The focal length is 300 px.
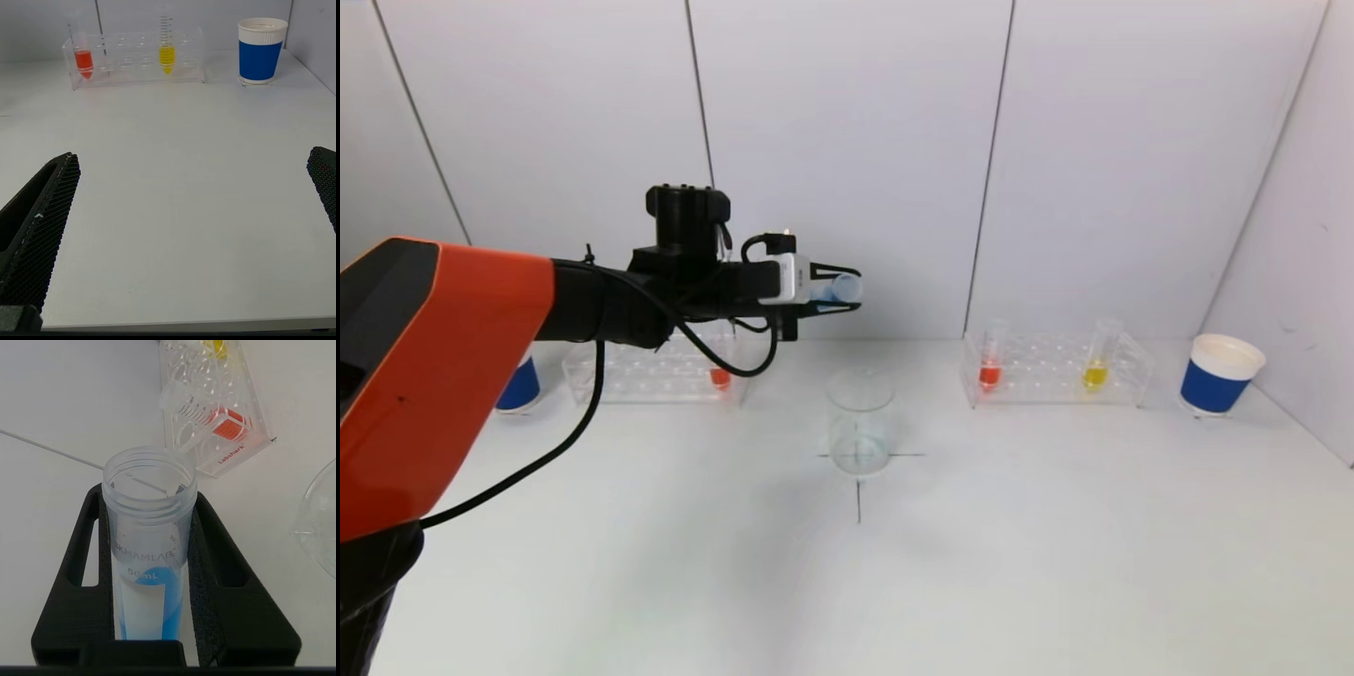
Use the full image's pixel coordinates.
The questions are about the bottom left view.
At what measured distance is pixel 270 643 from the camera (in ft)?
0.22

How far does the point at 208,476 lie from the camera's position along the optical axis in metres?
0.44

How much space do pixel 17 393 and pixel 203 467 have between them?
0.888 ft

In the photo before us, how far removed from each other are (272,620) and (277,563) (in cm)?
27.3

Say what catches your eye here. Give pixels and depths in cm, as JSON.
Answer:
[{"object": "tube", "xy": [148, 527], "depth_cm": 10.5}]

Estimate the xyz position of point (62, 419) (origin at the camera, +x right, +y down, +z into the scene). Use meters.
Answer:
(-0.151, -0.128, 0.415)

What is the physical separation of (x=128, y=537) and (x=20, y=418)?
13.56 inches

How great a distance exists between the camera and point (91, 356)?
0.51 meters

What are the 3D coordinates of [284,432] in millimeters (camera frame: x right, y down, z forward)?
(127, -84, 359)

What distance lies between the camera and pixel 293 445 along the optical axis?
347 millimetres

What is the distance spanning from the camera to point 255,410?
1.254 feet

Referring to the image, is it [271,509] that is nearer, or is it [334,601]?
[334,601]

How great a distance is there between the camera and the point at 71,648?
6.2 centimetres

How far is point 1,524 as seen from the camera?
11.86 inches

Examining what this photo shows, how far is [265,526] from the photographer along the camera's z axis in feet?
1.15

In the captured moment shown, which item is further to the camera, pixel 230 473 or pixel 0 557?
pixel 230 473

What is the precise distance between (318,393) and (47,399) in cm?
33.8

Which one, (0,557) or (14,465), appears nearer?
(0,557)
